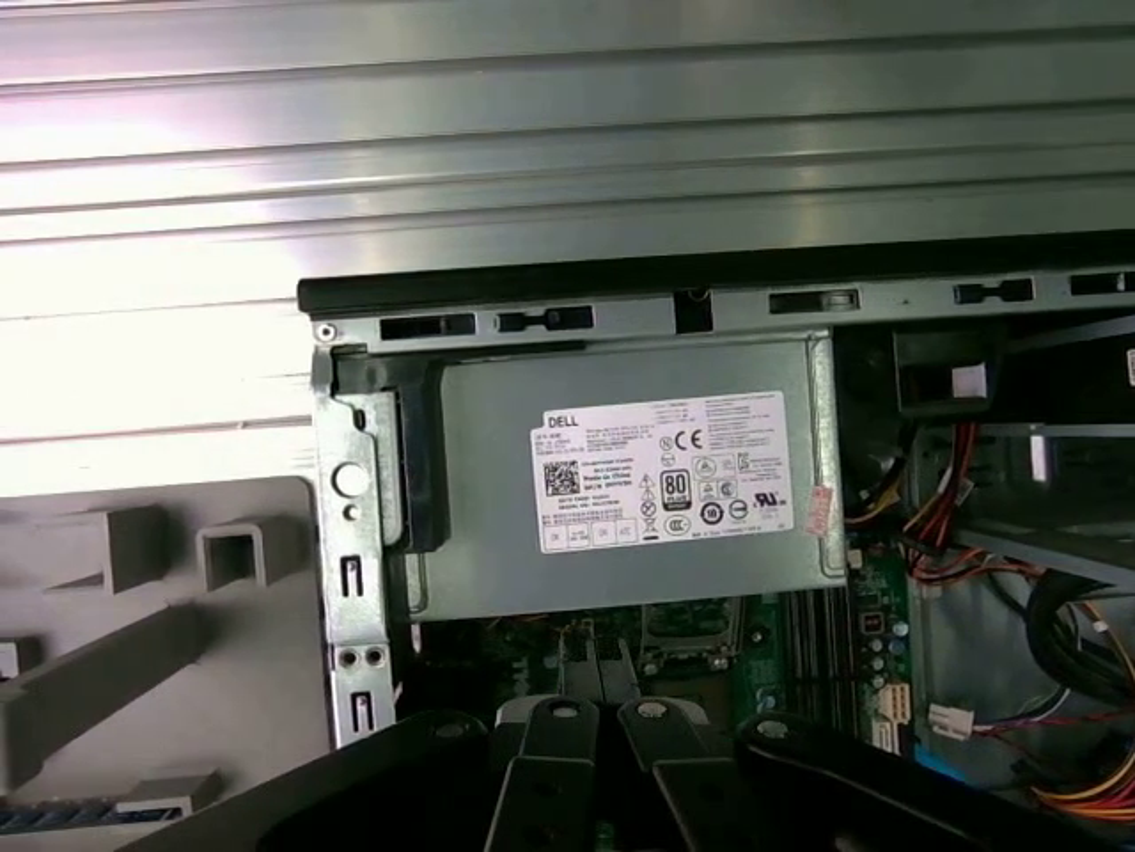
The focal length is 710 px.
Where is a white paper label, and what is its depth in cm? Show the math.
Location: (667, 471)
Opposite edges: (534, 484), (788, 460)
Span in the image = √((788 - 534)² + (484 - 460)²) = 255 px
True span ≈ 7.8 cm
Distance = focal length · true span / span in the image = 710 · 7.8 / 255 = 21.7 cm
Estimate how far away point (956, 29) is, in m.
0.371
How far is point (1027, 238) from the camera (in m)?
0.208
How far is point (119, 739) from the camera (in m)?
0.357
